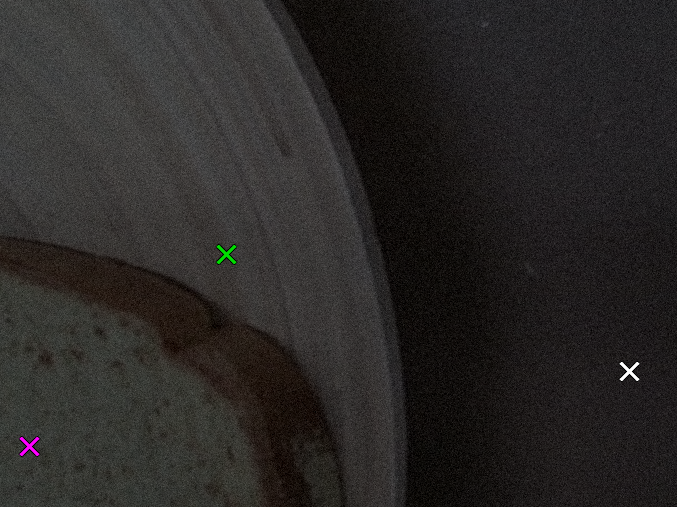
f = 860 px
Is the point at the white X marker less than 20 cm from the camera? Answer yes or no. Yes
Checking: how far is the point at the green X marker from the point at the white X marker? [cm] 8.0 cm
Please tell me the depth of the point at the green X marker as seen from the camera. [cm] 16.8 cm
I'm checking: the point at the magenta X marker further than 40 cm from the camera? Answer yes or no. No
